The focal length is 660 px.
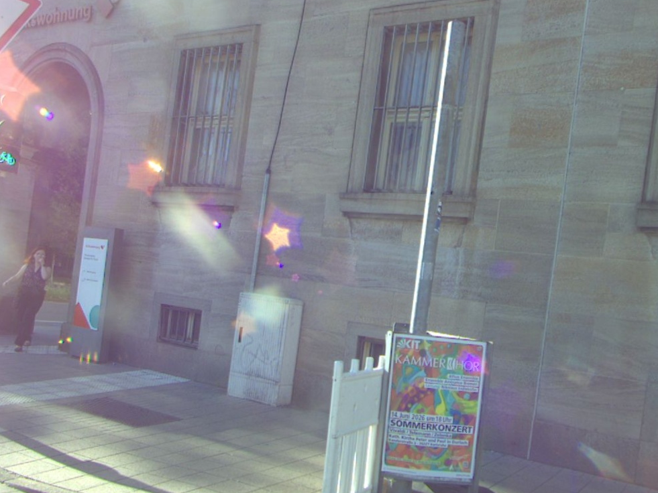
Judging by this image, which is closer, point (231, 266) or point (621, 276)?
point (621, 276)

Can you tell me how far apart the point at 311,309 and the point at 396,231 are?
4.80 ft

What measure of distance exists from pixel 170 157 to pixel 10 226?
4.53m

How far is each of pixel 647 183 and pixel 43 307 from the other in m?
8.89

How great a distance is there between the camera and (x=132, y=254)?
33.2 feet

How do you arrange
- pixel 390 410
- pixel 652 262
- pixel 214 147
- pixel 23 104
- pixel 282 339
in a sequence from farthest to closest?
pixel 214 147 → pixel 282 339 → pixel 23 104 → pixel 652 262 → pixel 390 410

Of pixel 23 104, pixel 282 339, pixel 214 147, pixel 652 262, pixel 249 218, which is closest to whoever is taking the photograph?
pixel 652 262

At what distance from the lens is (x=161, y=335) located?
969 cm

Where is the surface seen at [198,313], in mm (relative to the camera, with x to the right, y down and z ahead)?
(-1882, 924, 9514)

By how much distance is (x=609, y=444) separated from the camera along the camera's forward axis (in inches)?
243

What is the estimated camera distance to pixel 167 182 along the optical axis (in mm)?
9754

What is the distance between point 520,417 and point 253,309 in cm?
349

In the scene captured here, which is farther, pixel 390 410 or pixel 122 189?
pixel 122 189

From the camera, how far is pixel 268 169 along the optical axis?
8.89 m

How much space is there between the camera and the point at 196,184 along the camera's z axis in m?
9.46

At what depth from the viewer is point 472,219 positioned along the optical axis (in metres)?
7.21

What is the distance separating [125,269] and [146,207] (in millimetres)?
965

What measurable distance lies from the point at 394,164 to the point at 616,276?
9.82 feet

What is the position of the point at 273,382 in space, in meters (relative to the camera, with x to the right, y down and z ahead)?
(-0.68, 1.61, 8.02)

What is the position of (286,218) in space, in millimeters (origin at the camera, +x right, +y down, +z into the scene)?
(-551, -340, 8645)

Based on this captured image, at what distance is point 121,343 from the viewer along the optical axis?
997cm

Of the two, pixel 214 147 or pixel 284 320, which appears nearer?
pixel 284 320

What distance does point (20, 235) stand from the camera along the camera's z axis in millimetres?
12636
